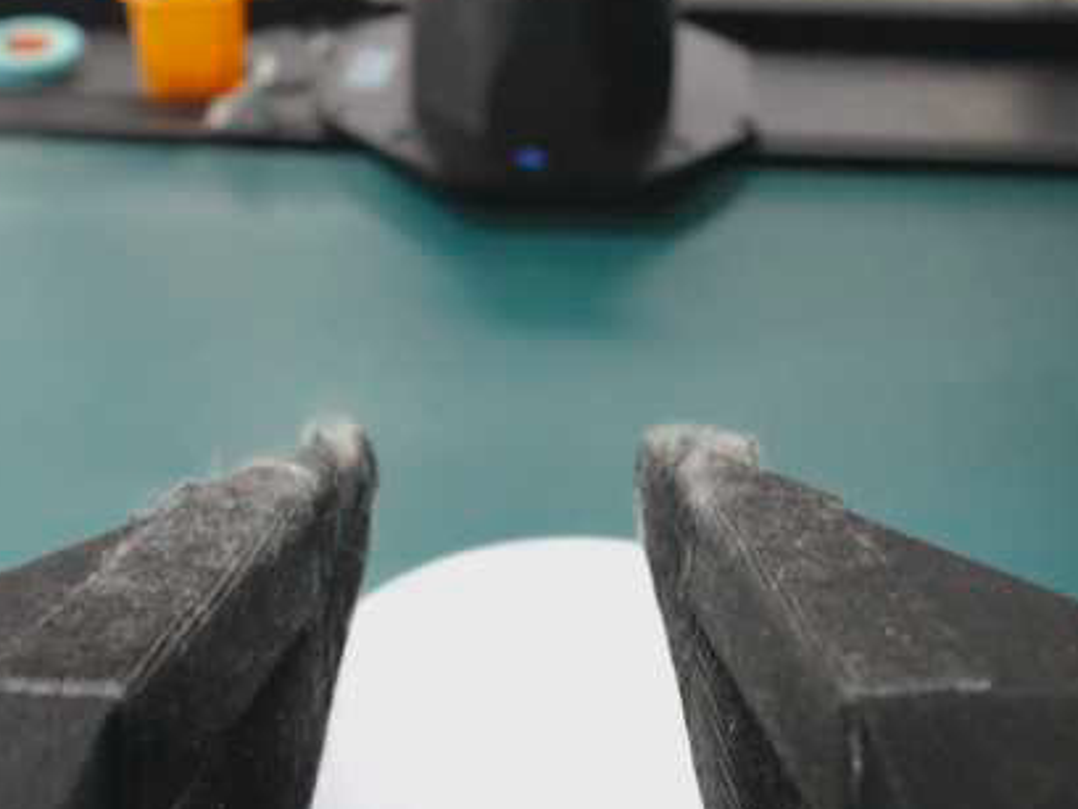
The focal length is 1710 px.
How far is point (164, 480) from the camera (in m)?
0.584
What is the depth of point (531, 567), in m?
0.471
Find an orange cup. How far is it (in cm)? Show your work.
Pixel: (183, 1)
Opposite edges: (133, 34), (243, 26)
Apparent size = √((243 - 133)² + (34 - 26)²) = 110 px
Physical size ≈ 5.1 cm
Depth = focal length · physical size / apparent size = 1710 · 5.1 / 110 = 79.3 cm
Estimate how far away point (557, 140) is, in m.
0.737
